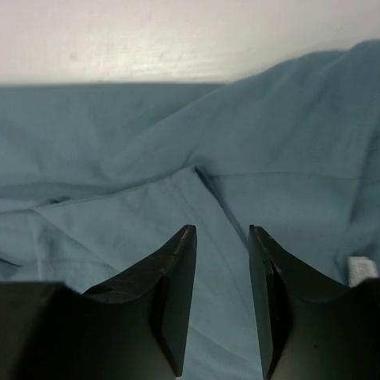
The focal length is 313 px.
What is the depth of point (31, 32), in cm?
22.7
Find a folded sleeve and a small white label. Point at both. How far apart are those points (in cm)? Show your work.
Folded sleeve: pixel (327, 143), depth: about 20.0 cm
Small white label: pixel (360, 270), depth: about 21.0 cm
Difference in the image plane: about 8.9 cm
Depth difference = 21.0 - 20.0 = 1.0 cm
Straight-line distance = sqrt(difference in the image plane^2 + depth difference^2) = sqrt(8.9^2 + 1.0^2) = 9.0 cm
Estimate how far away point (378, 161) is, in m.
0.20
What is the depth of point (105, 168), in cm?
23.2
